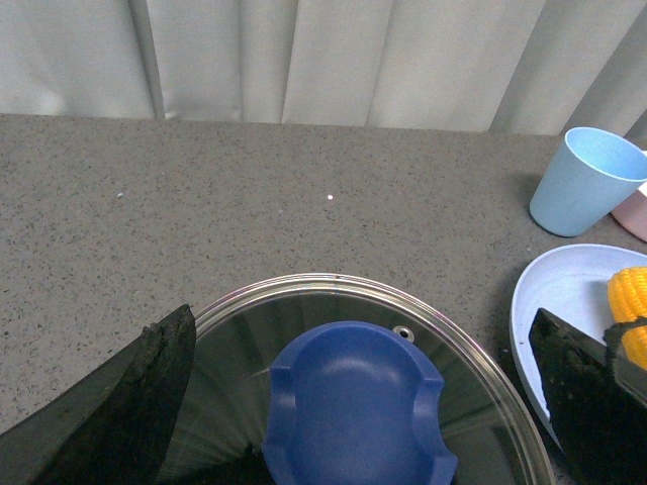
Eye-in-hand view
### Suppose you drive the end effector forward by 0.13 metres. Would you still come up short of the corn?
Yes

### Is the corn to the gripper's left or to its right? Reply in plain English.
To center on the corn, the arm must translate right.

